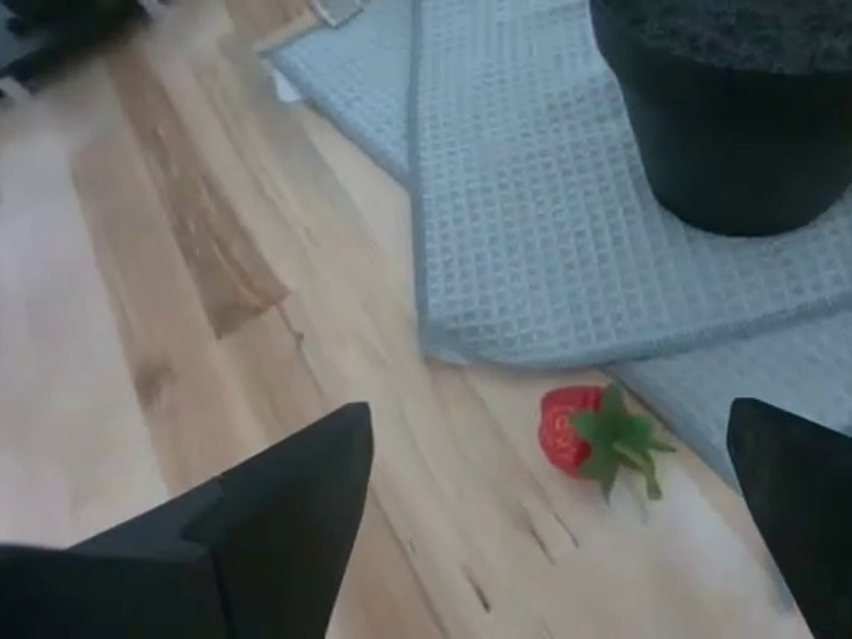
The cloth at pixel (638, 231) sits 23.6 cm from the camera.
I can touch the single loose strawberry at pixel (590, 432) with my fingertips by moving 1.9 cm to the right, 4.0 cm down and 6.2 cm forward.
To line up with the cloth at pixel (638, 231), the gripper must shift right.
